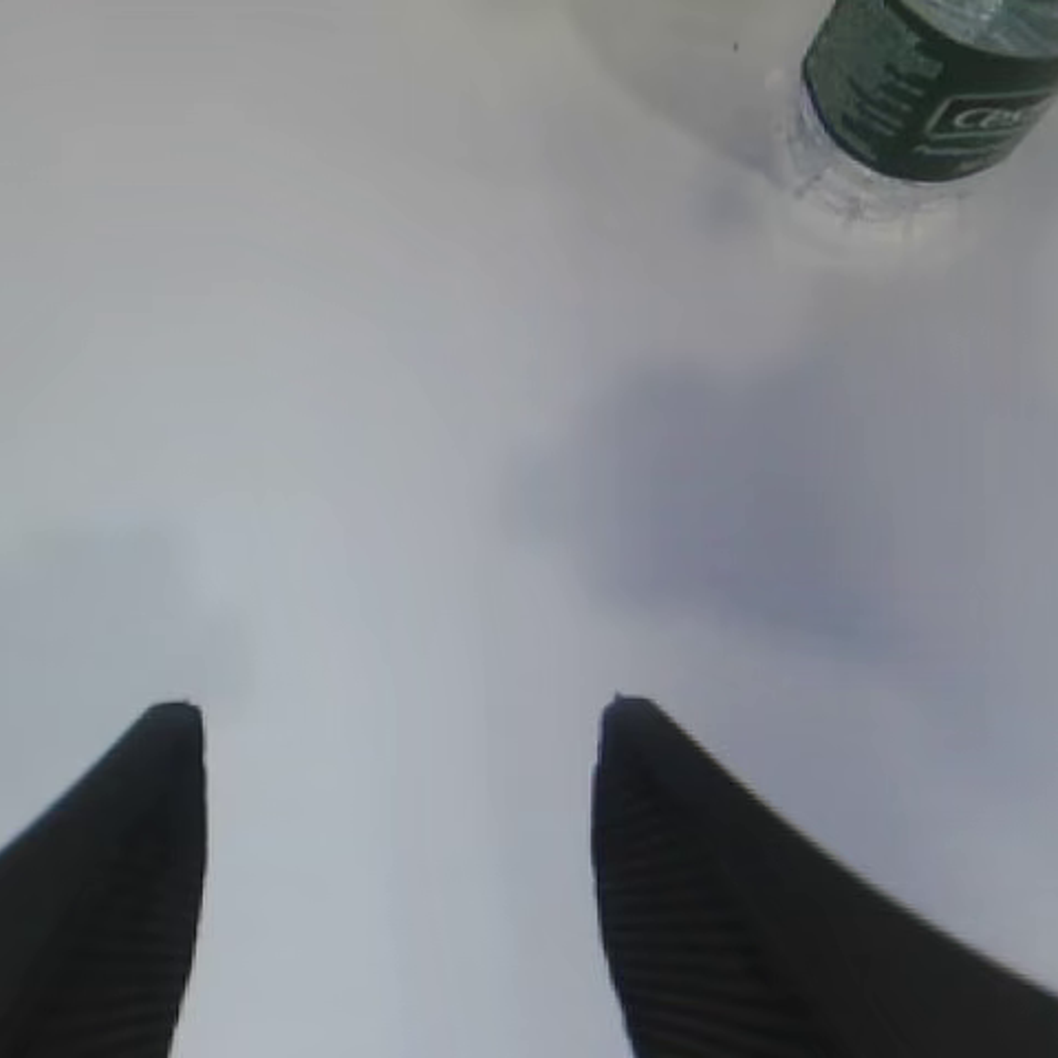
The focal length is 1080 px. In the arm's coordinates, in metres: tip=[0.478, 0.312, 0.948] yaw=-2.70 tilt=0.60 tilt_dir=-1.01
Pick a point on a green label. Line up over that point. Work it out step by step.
Green label: pixel (929, 109)
Going straight down, the gripper lands at: (439, 760)
Error right in the picture ≈ 0.117 m
Error up in the picture ≈ 0.152 m
Picture right, in the arm's axes = (cos(yaw), sin(yaw)) = (cos(-2.70), sin(-2.70)) = (-0.904, -0.427)
Picture up, in the arm's axes = (-sin(yaw), cos(yaw)) = (0.427, -0.904)
Move = error right * picture right + error up * picture up = 0.117 * (-0.904, -0.427) + 0.152 * (0.427, -0.904) = (-0.041, -0.187) m
New position = tip + move = (0.478, 0.312) + (-0.041, -0.187) = (0.437, 0.125) m
Distance to move = sqrt((-0.041)^2 + (-0.187)^2) = 0.191 m
Lined up before the move (within 0.02 m)? 0.191 >= 0.02, so no
